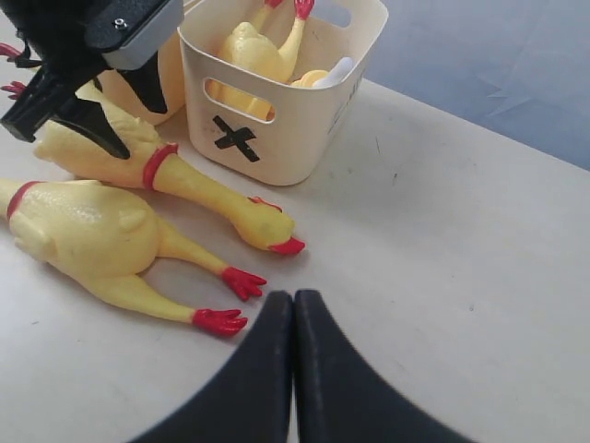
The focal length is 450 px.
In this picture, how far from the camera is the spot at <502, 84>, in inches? 29.3 in
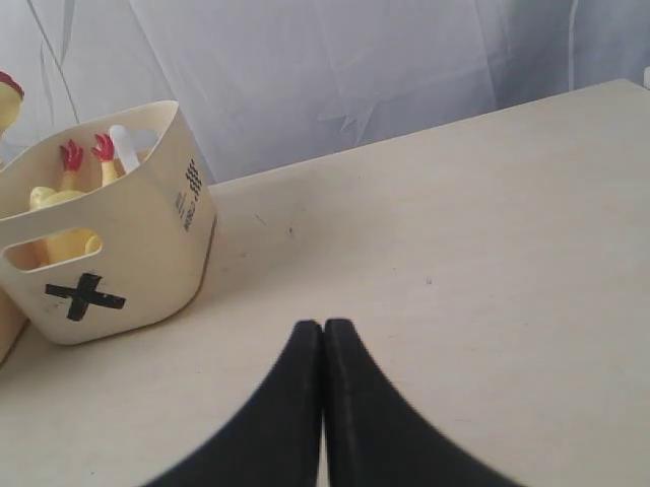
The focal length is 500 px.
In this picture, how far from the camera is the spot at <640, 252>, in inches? 15.1 in
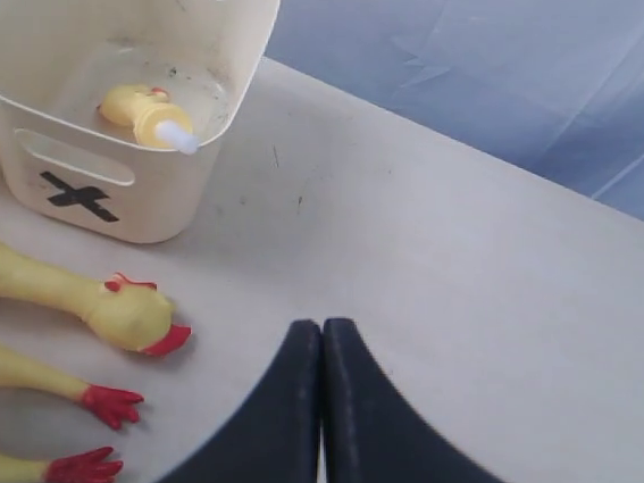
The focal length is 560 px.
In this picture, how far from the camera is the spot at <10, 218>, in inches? 18.1 in
